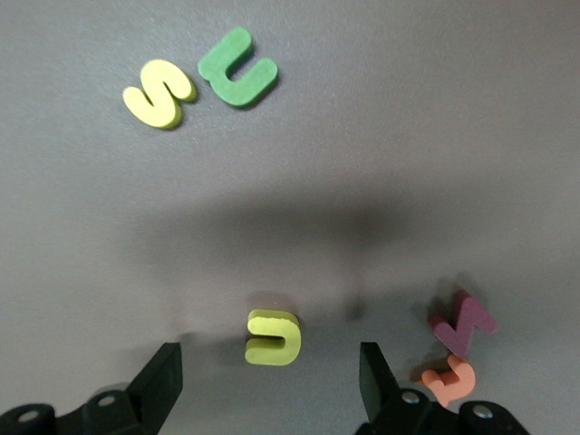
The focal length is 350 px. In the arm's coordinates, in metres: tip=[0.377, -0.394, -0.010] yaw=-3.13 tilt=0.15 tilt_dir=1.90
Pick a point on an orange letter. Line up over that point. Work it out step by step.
Orange letter: at (451, 380)
Spot straight below the gripper: (270, 354)
Gap right in the picture ≈ 0.084 m
Gap up in the picture ≈ -0.012 m
Picture right, in the arm's axes = (cos(yaw), sin(yaw)) = (cos(-3.13), sin(-3.13)) = (-1.000, -0.012)
Picture up, in the arm's axes = (-sin(yaw), cos(yaw)) = (0.012, -1.000)
Move = gap right × picture right + gap up × picture up = 0.084 × (-1.000, -0.012) + (-0.012) × (0.012, -1.000) = (-0.084, 0.011) m
New position = tip + move = (0.377, -0.394) + (-0.084, 0.011) = (0.293, -0.383) m
Distance to move = √((-0.084)² + 0.011²) = 0.085 m
Lined up to begin with (within 0.02 m)? 0.085 ≥ 0.02, so no
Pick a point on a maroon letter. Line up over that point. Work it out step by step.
Maroon letter: at (465, 323)
Spot straight below the gripper: (270, 354)
Gap right in the picture ≈ 0.087 m
Gap up in the picture ≈ 0.018 m
Picture right, in the arm's axes = (cos(yaw), sin(yaw)) = (cos(-3.13), sin(-3.13)) = (-1.000, -0.012)
Picture up, in the arm's axes = (-sin(yaw), cos(yaw)) = (0.012, -1.000)
Move = gap right × picture right + gap up × picture up = 0.087 × (-1.000, -0.012) + 0.018 × (0.012, -1.000) = (-0.087, -0.019) m
New position = tip + move = (0.377, -0.394) + (-0.087, -0.019) = (0.290, -0.413) m
Distance to move = √((-0.087)² + (-0.019)²) = 0.089 m
Lined up to begin with (within 0.02 m)? 0.089 ≥ 0.02, so no
